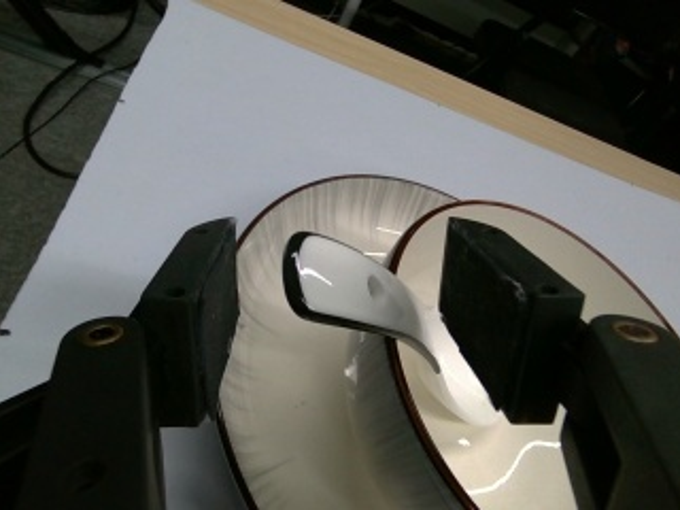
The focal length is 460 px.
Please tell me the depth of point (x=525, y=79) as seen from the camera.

I'd estimate 1.076 meters.

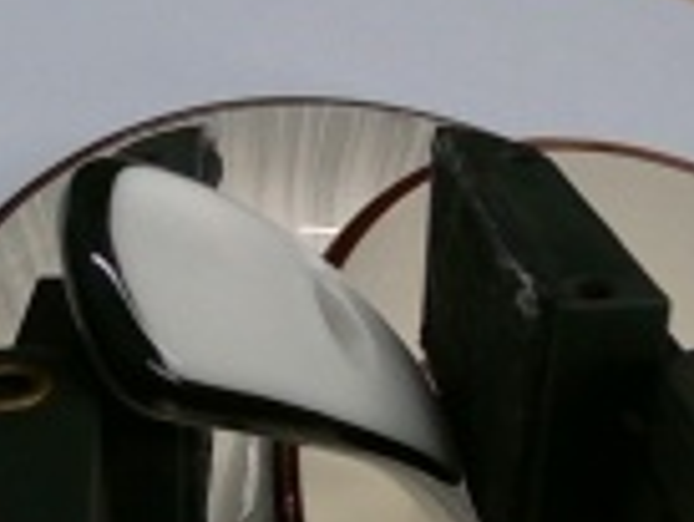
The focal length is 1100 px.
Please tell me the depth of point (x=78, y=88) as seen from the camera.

I'd estimate 0.223 meters.

